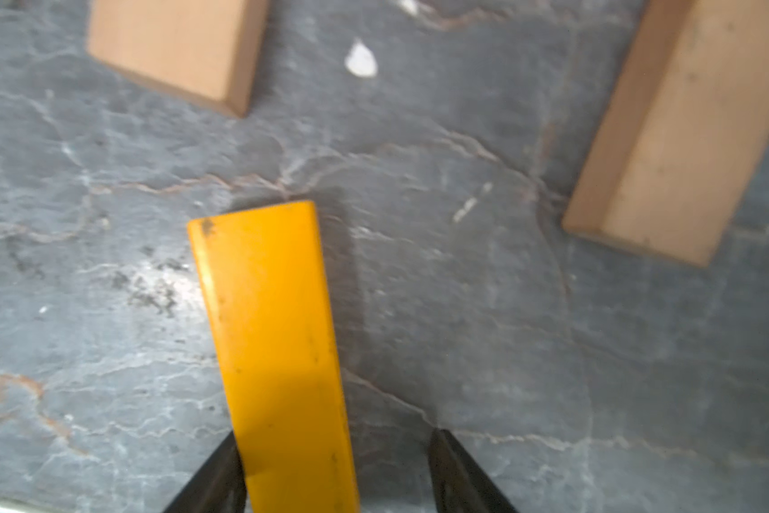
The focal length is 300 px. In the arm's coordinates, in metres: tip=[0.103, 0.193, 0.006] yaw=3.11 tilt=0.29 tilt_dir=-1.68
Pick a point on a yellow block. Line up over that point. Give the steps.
Yellow block: at (301, 457)
Spot straight below the gripper: (349, 442)
Error right in the image ≈ -0.013 m
Error up in the image ≈ 0.009 m, ignoring height (the point only appears below the landing spot because of the viewpoint)
Image right, in the arm's axes = (cos(yaw), sin(yaw)) = (cos(3.11), sin(3.11)) = (-1.000, 0.032)
Image up, in the arm's axes = (-sin(yaw), cos(yaw)) = (-0.032, -1.000)
Move = error right * image right + error up * image up = -0.013 * (-1.000, 0.032) + 0.009 * (-0.032, -1.000) = (0.013, -0.009) m
Goal = tip + move = (0.103, 0.193) + (0.013, -0.009) = (0.116, 0.184) m
Length of the move = sqrt(0.013^2 + (-0.009)^2) = 0.016 m
Lined up to begin with (within 0.02 m)? 0.016 < 0.02, so yes
